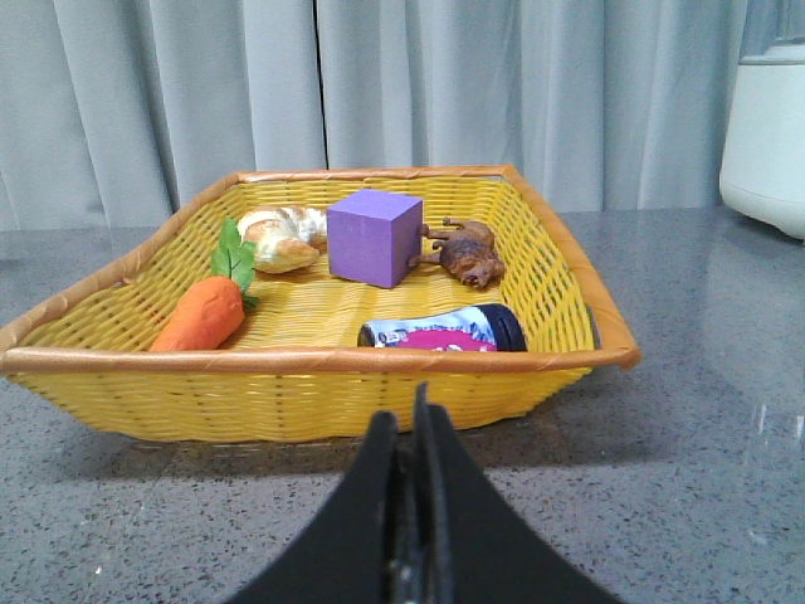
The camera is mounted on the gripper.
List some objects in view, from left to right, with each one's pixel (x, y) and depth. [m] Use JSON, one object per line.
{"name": "white curtain", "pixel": [113, 112], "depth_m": 0.730}
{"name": "orange carrot", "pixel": [211, 308], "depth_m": 0.392}
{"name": "beige bread", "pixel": [286, 238], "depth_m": 0.503}
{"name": "yellow basket", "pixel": [294, 371], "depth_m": 0.257}
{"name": "purple cube", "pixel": [372, 235], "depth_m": 0.481}
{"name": "brown plush toy", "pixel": [468, 252], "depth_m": 0.484}

